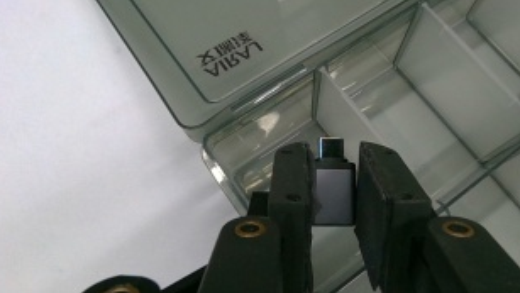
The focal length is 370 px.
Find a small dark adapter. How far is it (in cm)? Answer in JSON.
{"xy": [332, 168], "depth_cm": 9.5}
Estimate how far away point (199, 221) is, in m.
0.15
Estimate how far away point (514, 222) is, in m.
0.16
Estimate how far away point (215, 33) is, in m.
0.17
